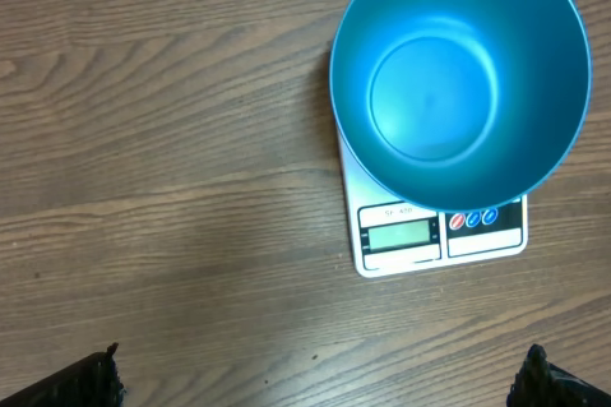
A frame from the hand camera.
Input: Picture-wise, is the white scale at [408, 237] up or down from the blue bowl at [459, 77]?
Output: down
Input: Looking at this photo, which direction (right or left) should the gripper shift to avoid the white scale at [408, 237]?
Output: left
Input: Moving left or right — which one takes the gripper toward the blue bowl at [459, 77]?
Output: right
